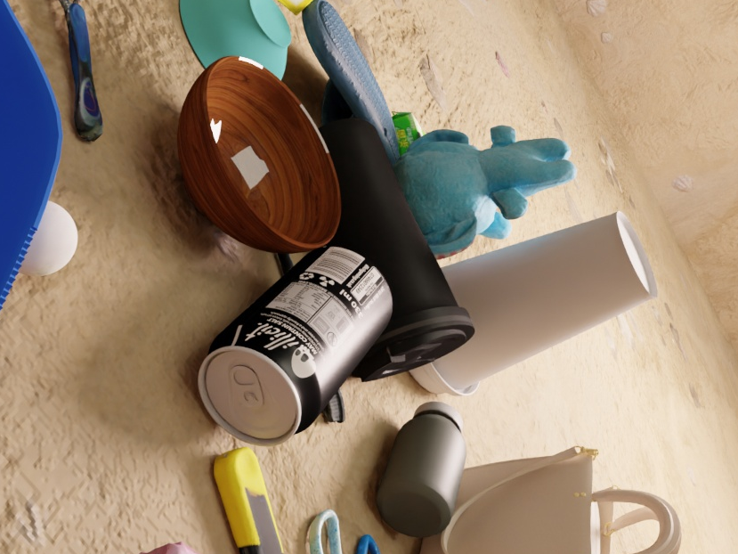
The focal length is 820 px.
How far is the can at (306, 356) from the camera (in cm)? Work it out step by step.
Edge pixels: (218, 425), (377, 267)
Real size parallel to the image plane ≈ 15.1 cm
Size in the image = √((377 − 218)² + (425 − 267)²) = 224 px
Depth = focal length × real size / size in the image = 820 × 15.1 / 224 = 55.3 cm
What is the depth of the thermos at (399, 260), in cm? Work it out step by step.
Edge pixels: (362, 120), (396, 375)
Real size parallel to the image plane ≈ 21.7 cm
Size in the image = √((396 − 362)² + (375 − 120)²) = 257 px
Depth = focal length × real size / size in the image = 820 × 21.7 / 257 = 69.2 cm
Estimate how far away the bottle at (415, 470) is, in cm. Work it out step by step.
Edge pixels: (448, 405), (404, 535)
Real size parallel to the image plane ≈ 10.9 cm
Size in the image = √((448 − 404)² + (535 − 405)²) = 137 px
Depth = focal length × real size / size in the image = 820 × 10.9 / 137 = 65.2 cm
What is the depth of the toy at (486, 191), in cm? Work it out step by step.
Edge pixels: (407, 202), (570, 150)
Real size parallel to the image plane ≈ 16.3 cm
Size in the image = √((570 − 407)² + (202 − 150)²) = 171 px
Depth = focal length × real size / size in the image = 820 × 16.3 / 171 = 78.2 cm
